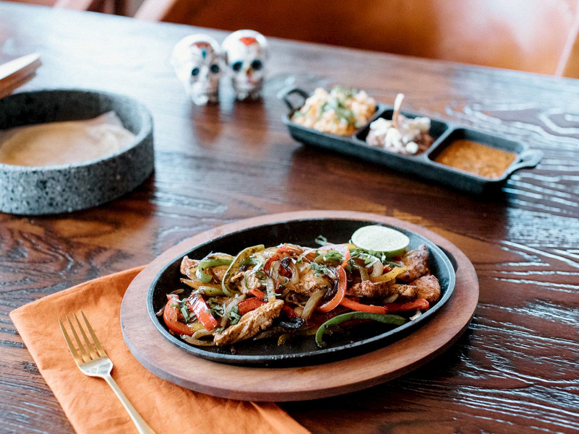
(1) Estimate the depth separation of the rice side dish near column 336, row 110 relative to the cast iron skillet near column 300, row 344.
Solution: Looks like 0.263 m.
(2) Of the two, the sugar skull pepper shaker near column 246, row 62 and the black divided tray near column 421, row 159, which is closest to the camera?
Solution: Looks like the black divided tray.
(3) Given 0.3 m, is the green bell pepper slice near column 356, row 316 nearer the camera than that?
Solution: No
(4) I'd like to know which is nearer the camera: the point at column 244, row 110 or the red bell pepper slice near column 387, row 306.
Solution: The red bell pepper slice near column 387, row 306 is closer.
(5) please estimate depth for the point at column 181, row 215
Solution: Somewhere near 0.792 m.
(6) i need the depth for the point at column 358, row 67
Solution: Looks like 1.130 m.
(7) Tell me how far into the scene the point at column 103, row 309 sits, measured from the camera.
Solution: Roughly 0.664 m from the viewpoint.
